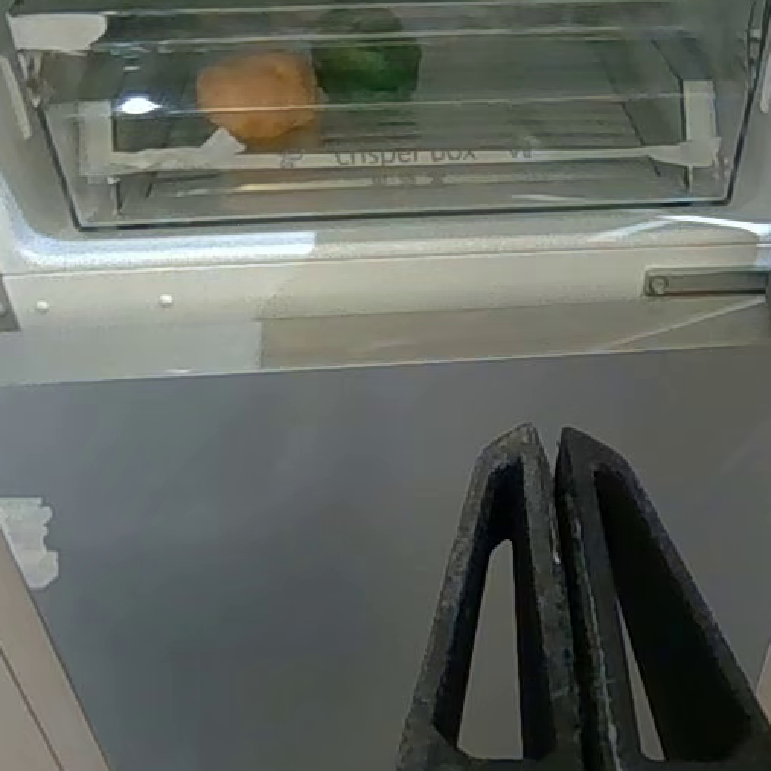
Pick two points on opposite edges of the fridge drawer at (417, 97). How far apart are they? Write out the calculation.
Real span ≈ 46.2 cm
Edges: (36, 109), (755, 88)
Span in pixels = √((755 - 36)² + (109 - 88)²) = 719 px
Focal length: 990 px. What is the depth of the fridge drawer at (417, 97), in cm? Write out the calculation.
Depth = focal length × real span / span in pixels = 990 × 46.2 / 719 = 63.6 cm
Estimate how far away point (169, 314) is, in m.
0.68
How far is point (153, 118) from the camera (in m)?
0.66
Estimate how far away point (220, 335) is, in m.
0.67
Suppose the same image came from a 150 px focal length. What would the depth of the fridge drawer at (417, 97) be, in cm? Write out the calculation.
Depth = focal length × real span / span in pixels = 150 × 46.2 / 719 = 9.6 cm
